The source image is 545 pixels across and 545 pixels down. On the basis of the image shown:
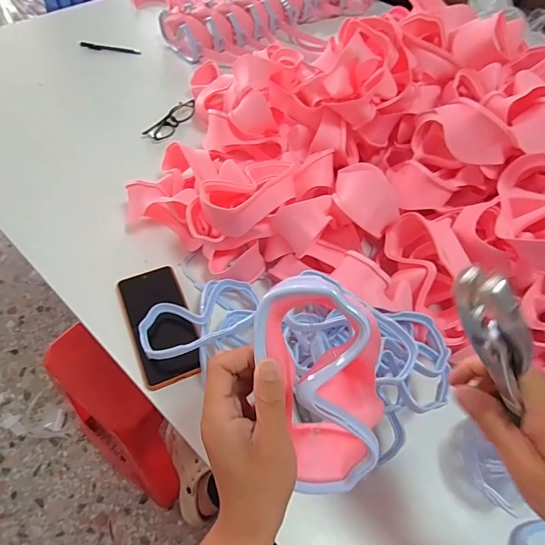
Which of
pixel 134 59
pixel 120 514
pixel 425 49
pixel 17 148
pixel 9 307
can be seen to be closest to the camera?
pixel 425 49

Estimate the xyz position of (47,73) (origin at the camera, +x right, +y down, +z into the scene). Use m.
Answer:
(-0.498, -0.441, 0.877)

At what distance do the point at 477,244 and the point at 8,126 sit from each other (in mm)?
850

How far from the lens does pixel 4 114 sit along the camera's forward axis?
78.1cm

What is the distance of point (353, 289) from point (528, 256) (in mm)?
210

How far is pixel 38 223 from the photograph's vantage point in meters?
0.627

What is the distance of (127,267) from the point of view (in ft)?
1.919

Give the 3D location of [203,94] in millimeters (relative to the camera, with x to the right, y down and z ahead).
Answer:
(-135, -346, 768)

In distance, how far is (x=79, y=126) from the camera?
83.2 centimetres

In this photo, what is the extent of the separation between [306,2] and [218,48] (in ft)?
1.014

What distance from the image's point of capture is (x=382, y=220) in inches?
19.10

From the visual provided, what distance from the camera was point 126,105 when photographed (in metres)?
0.887

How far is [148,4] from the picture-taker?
1067 mm

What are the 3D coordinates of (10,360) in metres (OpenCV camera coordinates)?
(-0.847, 0.284, 1.282)

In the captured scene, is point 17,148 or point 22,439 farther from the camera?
point 22,439

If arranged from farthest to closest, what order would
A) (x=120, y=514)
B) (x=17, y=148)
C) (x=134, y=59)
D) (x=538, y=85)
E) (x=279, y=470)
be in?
(x=120, y=514) → (x=134, y=59) → (x=17, y=148) → (x=538, y=85) → (x=279, y=470)

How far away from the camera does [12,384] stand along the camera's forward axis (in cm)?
124.5

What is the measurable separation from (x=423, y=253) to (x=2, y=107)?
84.3 centimetres

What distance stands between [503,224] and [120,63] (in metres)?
0.898

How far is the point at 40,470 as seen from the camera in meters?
1.106

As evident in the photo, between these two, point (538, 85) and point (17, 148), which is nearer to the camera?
point (538, 85)

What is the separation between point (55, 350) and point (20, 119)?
47.3cm

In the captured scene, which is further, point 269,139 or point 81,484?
point 81,484
